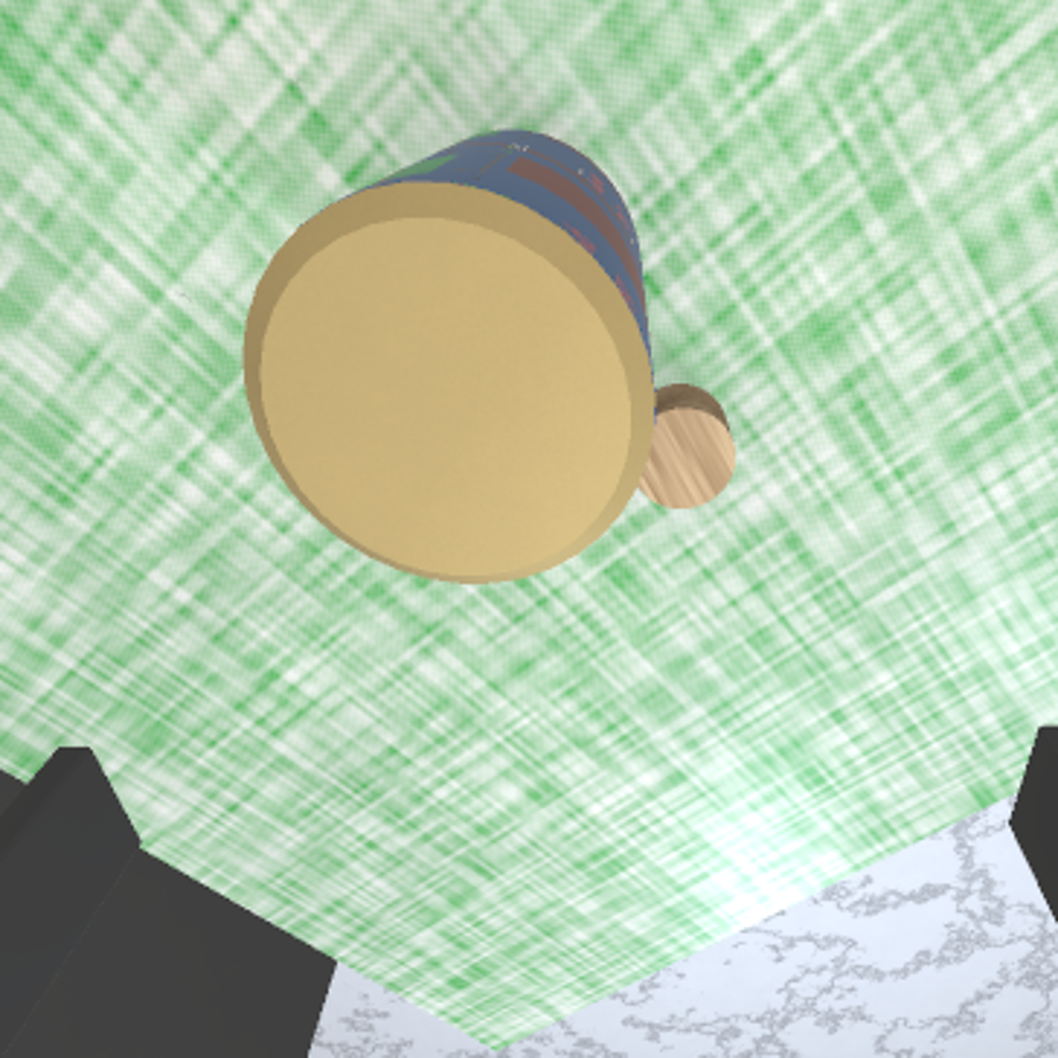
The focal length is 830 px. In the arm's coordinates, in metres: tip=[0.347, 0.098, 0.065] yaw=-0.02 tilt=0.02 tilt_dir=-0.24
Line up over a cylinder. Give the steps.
Cylinder: at (687, 449)
Going straight down, the gripper lands at: (587, 528)
Offset right in the image ≈ 0.025 m
Offset up in the image ≈ -0.026 m (measured in the arm's xy plane; from this camera angle, the point appears above the landing spot)
Image right, in the arm's axes = (cos(yaw), sin(yaw)) = (cos(-0.02), sin(-0.02)) = (1.000, -0.020)
Image up, in the arm's axes = (-sin(yaw), cos(yaw)) = (0.020, 1.000)
Move = offset right × image right + offset up × image up = 0.025 × (1.000, -0.020) + (-0.026) × (0.020, 1.000) = (0.024, -0.026) m
Goal = tip + move = (0.347, 0.098) + (0.024, -0.026) = (0.371, 0.072) m
Length of the move = √(0.024² + (-0.026)²) = 0.035 m
Lined up before moving (within 0.02 m)? 0.035 ≥ 0.02, so no
